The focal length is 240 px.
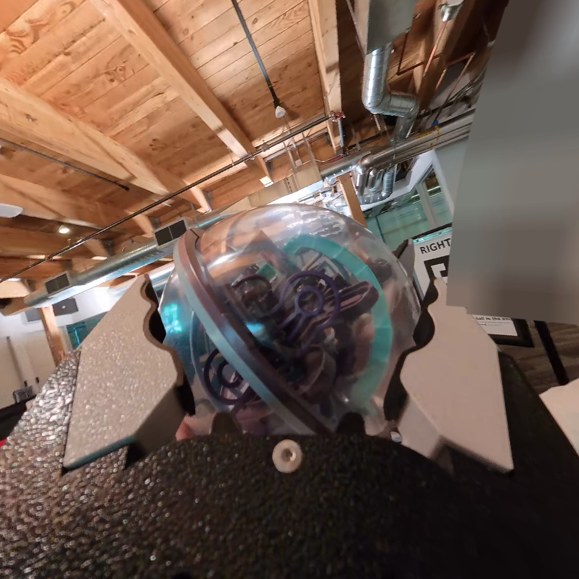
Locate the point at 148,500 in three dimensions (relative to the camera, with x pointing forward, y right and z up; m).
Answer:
(0.044, -0.025, -0.038)

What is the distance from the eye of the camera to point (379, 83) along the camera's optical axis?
213.4cm

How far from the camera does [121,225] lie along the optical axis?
159.28 inches

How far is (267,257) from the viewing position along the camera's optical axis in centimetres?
14.5

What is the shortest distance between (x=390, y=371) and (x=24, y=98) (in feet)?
10.838

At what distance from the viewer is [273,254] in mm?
146

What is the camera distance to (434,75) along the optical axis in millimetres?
2608

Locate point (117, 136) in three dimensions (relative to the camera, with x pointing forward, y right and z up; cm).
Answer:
(272.1, -193.1, 171.8)

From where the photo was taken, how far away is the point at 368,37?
5.315ft

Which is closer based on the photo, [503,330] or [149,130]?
[503,330]

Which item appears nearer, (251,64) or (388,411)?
(388,411)

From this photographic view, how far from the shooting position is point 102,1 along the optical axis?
138.0 cm

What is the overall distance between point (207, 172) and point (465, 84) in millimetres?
3837

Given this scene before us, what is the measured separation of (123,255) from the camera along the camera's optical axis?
4.355 meters

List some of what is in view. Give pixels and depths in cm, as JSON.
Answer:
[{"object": "maze ball", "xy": [275, 332], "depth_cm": 12.7}]

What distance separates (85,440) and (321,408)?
8.8cm

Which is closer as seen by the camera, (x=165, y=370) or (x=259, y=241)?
(x=165, y=370)

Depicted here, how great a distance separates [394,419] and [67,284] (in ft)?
20.128
